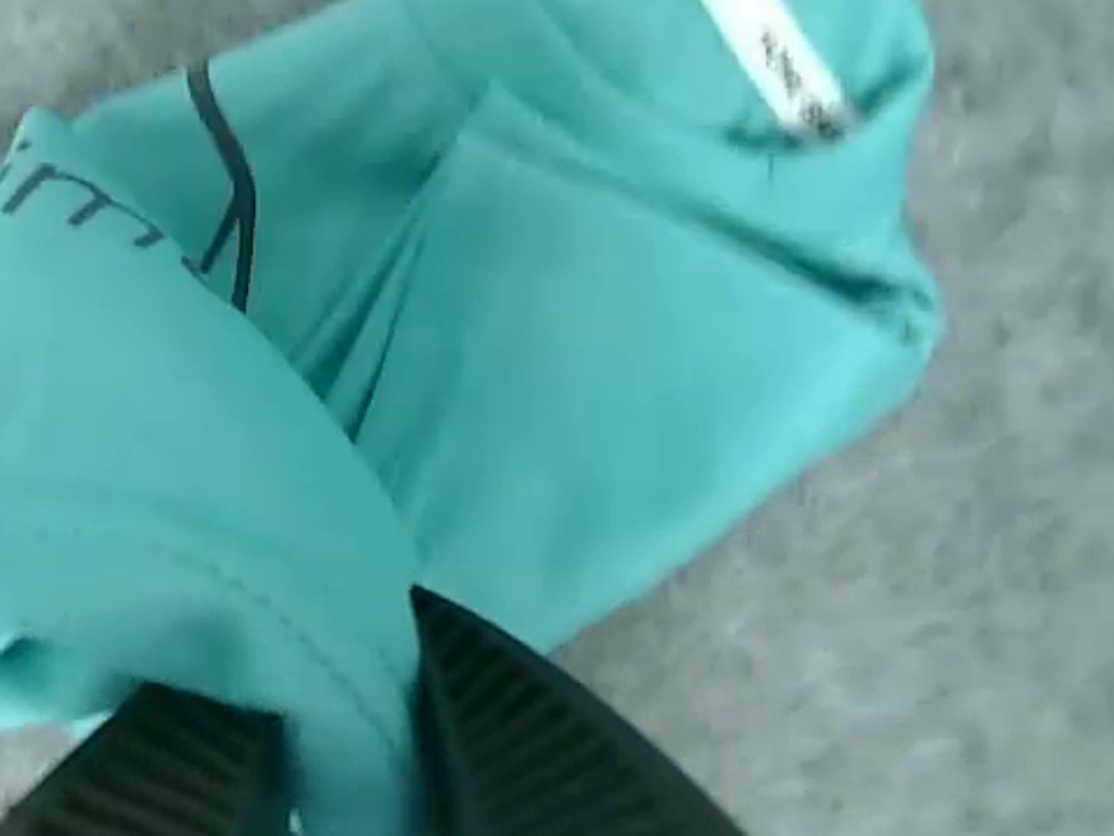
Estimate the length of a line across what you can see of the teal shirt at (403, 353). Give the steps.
Actual size ≈ 14.1 cm
Edges: (91, 109), (675, 565)
Apparent size = √((675 - 91)² + (565 - 109)²) = 741 px
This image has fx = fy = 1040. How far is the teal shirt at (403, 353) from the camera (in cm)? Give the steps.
Distance from the camera = focal length · actual size / apparent size = 1040 · 14.1 / 741 = 19.8 cm
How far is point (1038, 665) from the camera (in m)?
0.222
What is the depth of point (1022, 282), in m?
0.210
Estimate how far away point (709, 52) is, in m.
0.186
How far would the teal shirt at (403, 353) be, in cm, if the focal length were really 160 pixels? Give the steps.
Distance from the camera = focal length · actual size / apparent size = 160 · 14.1 / 741 = 3.0 cm
